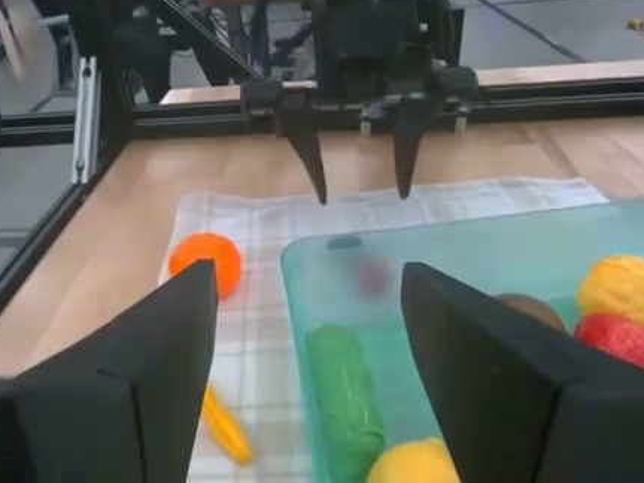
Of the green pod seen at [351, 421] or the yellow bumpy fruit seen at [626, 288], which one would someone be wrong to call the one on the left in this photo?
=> The yellow bumpy fruit.
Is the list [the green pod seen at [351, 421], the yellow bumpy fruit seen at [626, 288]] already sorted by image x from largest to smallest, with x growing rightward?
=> No.
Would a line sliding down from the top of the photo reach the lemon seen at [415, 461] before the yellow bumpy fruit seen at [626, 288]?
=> No.
